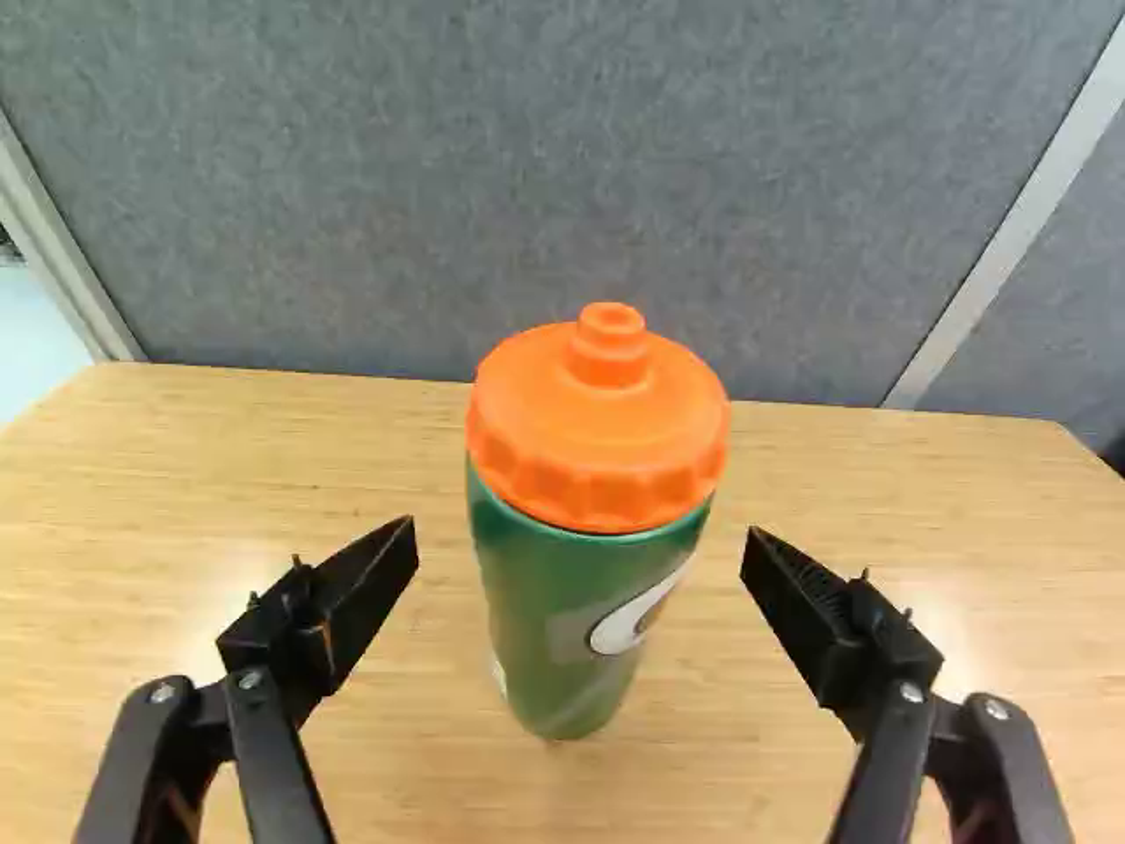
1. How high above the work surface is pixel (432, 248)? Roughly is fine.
About 5 inches.
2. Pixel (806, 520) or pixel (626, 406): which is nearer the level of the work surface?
Pixel (806, 520).
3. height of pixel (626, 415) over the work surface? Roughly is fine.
About 8 inches.
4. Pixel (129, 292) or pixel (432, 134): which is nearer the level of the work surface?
Pixel (129, 292).
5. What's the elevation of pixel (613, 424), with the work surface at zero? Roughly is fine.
About 8 inches.
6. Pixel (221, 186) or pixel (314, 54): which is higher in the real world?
Pixel (314, 54).
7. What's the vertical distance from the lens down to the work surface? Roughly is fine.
About 10 inches.
